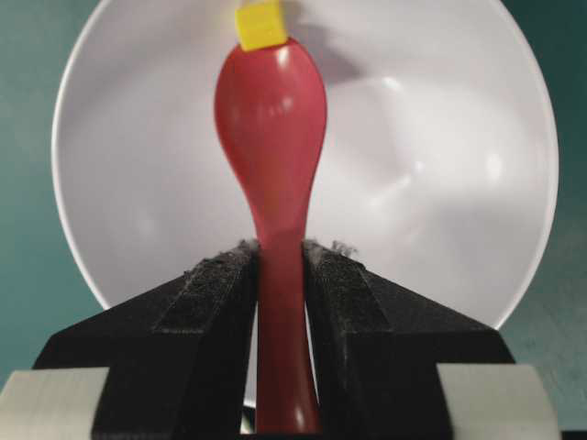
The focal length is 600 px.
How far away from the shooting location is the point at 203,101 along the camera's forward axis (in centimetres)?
22.2

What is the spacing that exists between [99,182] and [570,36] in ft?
0.579

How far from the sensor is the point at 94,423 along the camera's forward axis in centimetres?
7.0

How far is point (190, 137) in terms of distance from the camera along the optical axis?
22.7 cm

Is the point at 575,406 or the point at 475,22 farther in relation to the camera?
the point at 575,406

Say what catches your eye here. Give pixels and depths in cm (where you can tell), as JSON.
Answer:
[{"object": "yellow hexagonal prism block", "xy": [260, 25], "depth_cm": 18.1}, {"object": "bowl", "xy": [439, 183], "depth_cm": 22.0}, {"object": "spoon", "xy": [272, 119]}]

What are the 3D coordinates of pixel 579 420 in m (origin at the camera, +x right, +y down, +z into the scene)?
(0.124, 0.082, 0.256)

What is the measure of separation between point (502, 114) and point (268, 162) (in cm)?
7.4

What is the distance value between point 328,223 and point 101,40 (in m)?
0.107

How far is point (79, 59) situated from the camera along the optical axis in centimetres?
17.9

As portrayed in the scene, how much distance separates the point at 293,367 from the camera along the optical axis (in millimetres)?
153

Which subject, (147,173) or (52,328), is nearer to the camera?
(147,173)

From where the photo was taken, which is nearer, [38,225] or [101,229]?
[101,229]

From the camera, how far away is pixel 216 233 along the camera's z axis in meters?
0.238

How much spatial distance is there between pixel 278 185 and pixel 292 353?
49mm

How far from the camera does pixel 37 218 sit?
263 millimetres

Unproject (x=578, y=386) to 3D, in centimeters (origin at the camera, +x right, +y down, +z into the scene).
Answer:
(12.2, 6.7, 25.2)

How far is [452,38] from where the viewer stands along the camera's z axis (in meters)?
0.184
